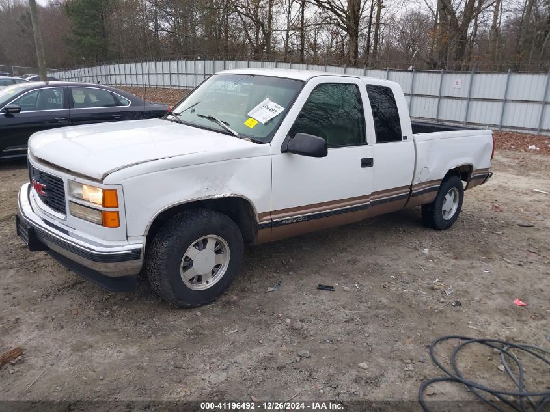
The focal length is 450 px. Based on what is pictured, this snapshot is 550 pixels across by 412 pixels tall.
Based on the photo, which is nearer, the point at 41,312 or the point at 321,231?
the point at 41,312

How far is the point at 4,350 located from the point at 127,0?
167ft

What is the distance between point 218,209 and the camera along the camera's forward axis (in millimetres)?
3898

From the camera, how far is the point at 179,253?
3475 mm

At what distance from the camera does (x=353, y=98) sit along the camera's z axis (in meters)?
4.66

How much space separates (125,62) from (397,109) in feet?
135

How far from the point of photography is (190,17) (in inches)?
1571

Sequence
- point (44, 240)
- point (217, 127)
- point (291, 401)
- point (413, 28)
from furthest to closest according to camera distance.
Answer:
point (413, 28), point (217, 127), point (44, 240), point (291, 401)

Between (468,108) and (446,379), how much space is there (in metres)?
16.9

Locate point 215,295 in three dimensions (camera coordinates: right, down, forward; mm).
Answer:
(-503, 763, 3857)

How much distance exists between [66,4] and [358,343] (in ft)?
207

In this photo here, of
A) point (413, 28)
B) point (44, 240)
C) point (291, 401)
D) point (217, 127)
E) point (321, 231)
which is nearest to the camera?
point (291, 401)

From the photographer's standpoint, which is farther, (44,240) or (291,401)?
(44,240)

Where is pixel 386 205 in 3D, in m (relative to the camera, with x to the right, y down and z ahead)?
(1.25, -0.01, 5.09)

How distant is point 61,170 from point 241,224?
1.51 m

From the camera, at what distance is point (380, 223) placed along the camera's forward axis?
20.9ft

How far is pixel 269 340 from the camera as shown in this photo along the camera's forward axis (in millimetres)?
3443

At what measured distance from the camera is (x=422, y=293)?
14.3 feet

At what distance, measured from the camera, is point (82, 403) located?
2.69 metres

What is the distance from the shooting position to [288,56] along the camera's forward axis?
30094 millimetres

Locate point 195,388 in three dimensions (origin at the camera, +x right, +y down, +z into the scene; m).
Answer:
(-0.50, 1.15, 2.86)

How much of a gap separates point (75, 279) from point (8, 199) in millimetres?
3179

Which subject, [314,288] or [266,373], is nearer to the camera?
[266,373]
